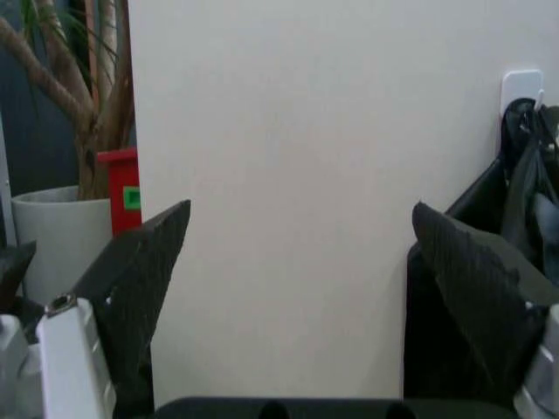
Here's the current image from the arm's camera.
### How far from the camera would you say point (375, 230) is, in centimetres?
I'd estimate 45.9 centimetres.

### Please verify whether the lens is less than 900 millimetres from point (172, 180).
yes

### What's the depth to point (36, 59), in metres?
I'd estimate 0.768 metres.

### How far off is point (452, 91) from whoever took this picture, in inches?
Point (452, 91) sits about 16.7 inches away.

